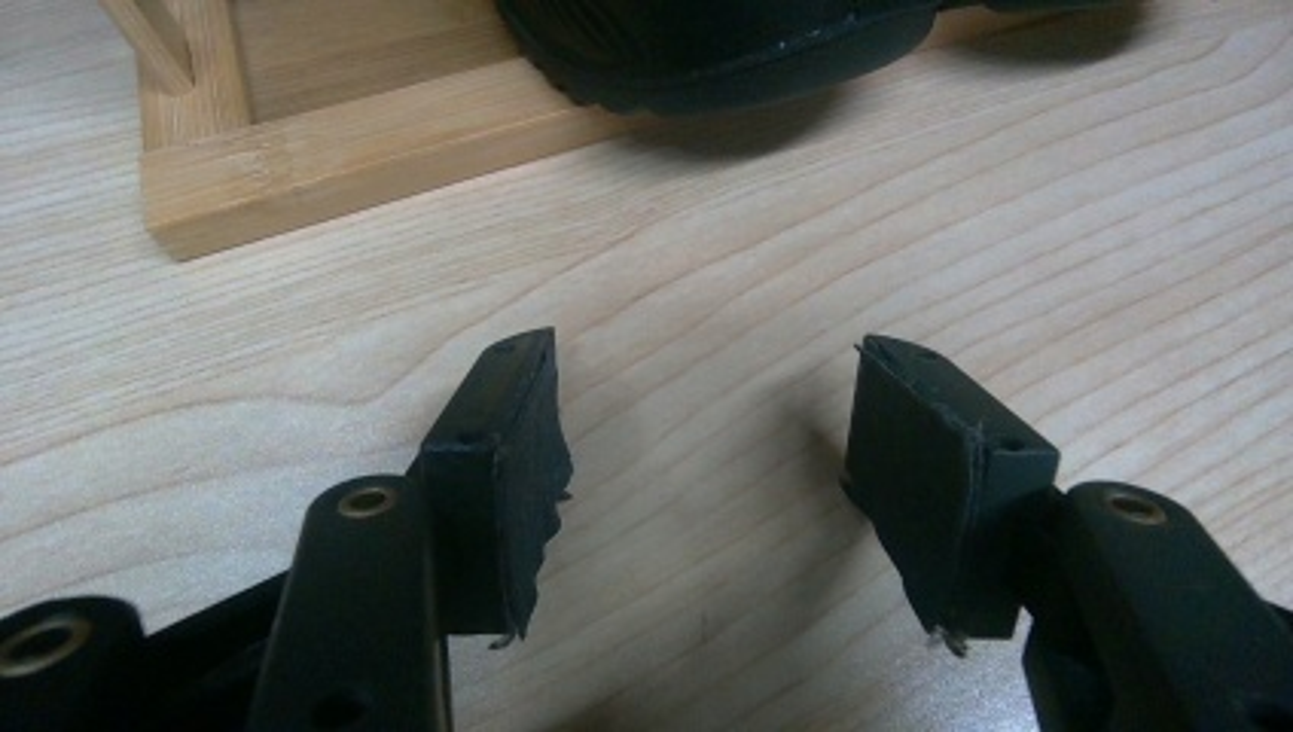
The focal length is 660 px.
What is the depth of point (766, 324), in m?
0.12
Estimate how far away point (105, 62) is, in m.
0.15
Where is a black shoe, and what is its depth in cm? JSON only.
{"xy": [666, 56], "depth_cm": 11.6}
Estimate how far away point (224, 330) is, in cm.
11.9
